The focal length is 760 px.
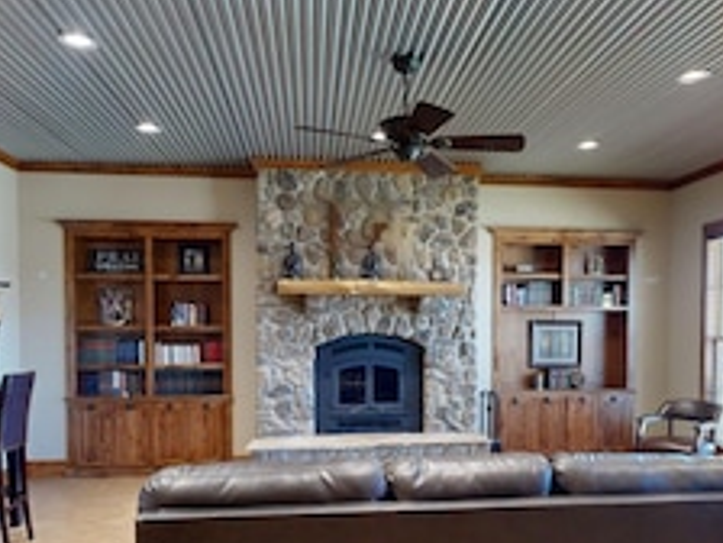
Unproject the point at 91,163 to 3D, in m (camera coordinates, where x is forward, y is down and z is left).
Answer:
(7.21, -0.94, 2.44)

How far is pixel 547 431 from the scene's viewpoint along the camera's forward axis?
7.36m

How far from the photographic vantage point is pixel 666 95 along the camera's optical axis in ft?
16.4

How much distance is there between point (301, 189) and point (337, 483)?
4.95 meters

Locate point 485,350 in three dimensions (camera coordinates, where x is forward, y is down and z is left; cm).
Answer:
(742, 82, -126)

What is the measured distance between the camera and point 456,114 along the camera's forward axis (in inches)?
217

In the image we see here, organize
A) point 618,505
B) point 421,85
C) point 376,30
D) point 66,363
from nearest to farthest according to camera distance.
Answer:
1. point 618,505
2. point 376,30
3. point 421,85
4. point 66,363

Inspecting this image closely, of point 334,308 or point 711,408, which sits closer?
point 711,408

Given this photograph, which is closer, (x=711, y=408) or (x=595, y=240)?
(x=711, y=408)

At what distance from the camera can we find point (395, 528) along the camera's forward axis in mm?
2377

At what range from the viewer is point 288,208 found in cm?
717

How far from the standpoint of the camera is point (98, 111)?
216 inches

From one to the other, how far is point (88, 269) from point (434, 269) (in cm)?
328

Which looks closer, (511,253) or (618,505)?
(618,505)

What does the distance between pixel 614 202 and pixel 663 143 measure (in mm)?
1516

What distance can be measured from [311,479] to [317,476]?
3 cm

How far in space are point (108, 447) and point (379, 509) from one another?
5.34 m

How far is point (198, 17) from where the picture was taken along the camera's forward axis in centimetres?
383

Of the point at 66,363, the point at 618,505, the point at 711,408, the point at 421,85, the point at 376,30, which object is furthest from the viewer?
the point at 66,363

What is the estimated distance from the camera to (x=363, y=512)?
7.79ft

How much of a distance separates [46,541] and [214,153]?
11.5ft

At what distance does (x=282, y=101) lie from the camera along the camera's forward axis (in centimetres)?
526

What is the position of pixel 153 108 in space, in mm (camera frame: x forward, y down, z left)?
(5413, -1080, 1405)
